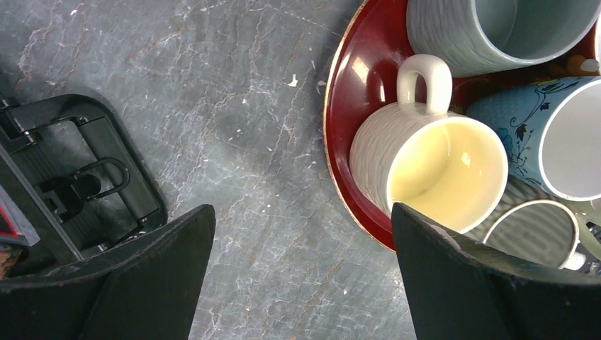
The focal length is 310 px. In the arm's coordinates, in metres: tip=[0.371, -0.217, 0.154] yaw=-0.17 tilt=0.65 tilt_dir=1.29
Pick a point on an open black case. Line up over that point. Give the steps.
Open black case: pixel (79, 177)
Going straight down, the gripper lands at: (290, 154)
Offset right in the picture ≈ -0.175 m
Offset up in the picture ≈ -0.010 m
Picture right, in the arm's axes = (cos(yaw), sin(yaw)) = (cos(-0.17), sin(-0.17)) = (0.986, -0.169)
Picture up, in the arm's axes = (-sin(yaw), cos(yaw)) = (0.169, 0.986)
Move = offset right · picture right + offset up · picture up = -0.175 · (0.986, -0.169) + (-0.010) · (0.169, 0.986) = (-0.174, 0.020) m
Goal = tip + move = (0.371, -0.217) + (-0.174, 0.020) = (0.197, -0.197) m
Distance to move = √((-0.174)² + 0.020²) = 0.175 m
Lined up already (within 0.02 m)? 0.175 ≥ 0.02, so no
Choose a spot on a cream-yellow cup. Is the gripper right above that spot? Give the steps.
Cream-yellow cup: pixel (432, 170)
Going straight down, the gripper lands at: (290, 154)
Offset right in the picture ≈ 0.123 m
Offset up in the picture ≈ -0.010 m
Picture right, in the arm's axes = (cos(yaw), sin(yaw)) = (cos(-0.17), sin(-0.17)) = (0.986, -0.169)
Picture up, in the arm's axes = (-sin(yaw), cos(yaw)) = (0.169, 0.986)
Move = offset right · picture right + offset up · picture up = 0.123 · (0.986, -0.169) + (-0.010) · (0.169, 0.986) = (0.120, -0.031) m
Goal = tip + move = (0.371, -0.217) + (0.120, -0.031) = (0.491, -0.248) m
Distance to move = √(0.120² + (-0.031)²) = 0.124 m
Lined up (within 0.02 m)? 0.124 ≥ 0.02, so no
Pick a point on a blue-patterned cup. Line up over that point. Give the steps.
Blue-patterned cup: pixel (560, 134)
Going straight down, the gripper lands at: (290, 154)
Offset right in the picture ≈ 0.191 m
Offset up in the picture ≈ 0.026 m
Picture right, in the arm's axes = (cos(yaw), sin(yaw)) = (cos(-0.17), sin(-0.17)) = (0.986, -0.169)
Picture up, in the arm's axes = (-sin(yaw), cos(yaw)) = (0.169, 0.986)
Move = offset right · picture right + offset up · picture up = 0.191 · (0.986, -0.169) + 0.026 · (0.169, 0.986) = (0.193, -0.007) m
Goal = tip + move = (0.371, -0.217) + (0.193, -0.007) = (0.564, -0.224) m
Distance to move = √(0.193² + (-0.007)²) = 0.193 m
Lined up already (within 0.02 m)? 0.193 ≥ 0.02, so no
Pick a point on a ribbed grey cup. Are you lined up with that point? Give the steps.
Ribbed grey cup: pixel (531, 227)
Going straight down, the gripper lands at: (290, 154)
Offset right in the picture ≈ 0.199 m
Offset up in the picture ≈ -0.054 m
Picture right, in the arm's axes = (cos(yaw), sin(yaw)) = (cos(-0.17), sin(-0.17)) = (0.986, -0.169)
Picture up, in the arm's axes = (-sin(yaw), cos(yaw)) = (0.169, 0.986)
Move = offset right · picture right + offset up · picture up = 0.199 · (0.986, -0.169) + (-0.054) · (0.169, 0.986) = (0.187, -0.087) m
Goal = tip + move = (0.371, -0.217) + (0.187, -0.087) = (0.558, -0.304) m
Distance to move = √(0.187² + (-0.087)²) = 0.206 m
Lined up (within 0.02 m)? 0.206 ≥ 0.02, so no
